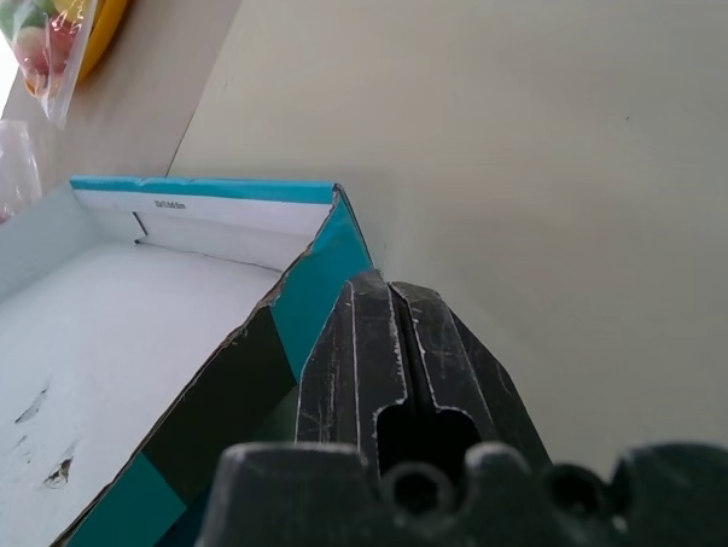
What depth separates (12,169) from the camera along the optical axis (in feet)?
1.27

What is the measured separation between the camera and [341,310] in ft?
0.26

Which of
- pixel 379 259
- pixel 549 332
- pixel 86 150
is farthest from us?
pixel 86 150

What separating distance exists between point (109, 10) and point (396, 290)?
34.7 cm

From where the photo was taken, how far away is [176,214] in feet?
0.73

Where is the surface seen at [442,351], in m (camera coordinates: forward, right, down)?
(0.070, 0.011, 0.011)

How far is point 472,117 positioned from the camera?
0.14m

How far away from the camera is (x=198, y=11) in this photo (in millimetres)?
276

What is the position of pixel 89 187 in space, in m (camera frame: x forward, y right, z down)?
(0.275, -0.162, -0.051)

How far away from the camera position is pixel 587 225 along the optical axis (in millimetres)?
119

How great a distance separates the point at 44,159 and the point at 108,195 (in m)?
0.21

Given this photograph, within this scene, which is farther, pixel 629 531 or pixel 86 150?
pixel 86 150

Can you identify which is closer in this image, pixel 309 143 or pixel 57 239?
pixel 309 143

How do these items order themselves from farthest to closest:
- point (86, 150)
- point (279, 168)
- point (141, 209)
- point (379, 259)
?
point (86, 150) → point (141, 209) → point (279, 168) → point (379, 259)

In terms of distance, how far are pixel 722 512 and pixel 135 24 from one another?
400mm

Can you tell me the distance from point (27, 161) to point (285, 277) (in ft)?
1.30

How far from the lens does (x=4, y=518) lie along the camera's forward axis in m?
0.13

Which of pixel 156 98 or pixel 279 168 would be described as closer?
pixel 279 168

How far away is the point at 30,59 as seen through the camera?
34.0 cm

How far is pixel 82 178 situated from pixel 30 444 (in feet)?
0.59

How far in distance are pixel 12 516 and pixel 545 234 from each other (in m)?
0.17

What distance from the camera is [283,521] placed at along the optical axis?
0.160 ft

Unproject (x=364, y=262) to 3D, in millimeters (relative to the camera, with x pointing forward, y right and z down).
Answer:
(148, 0, -3)
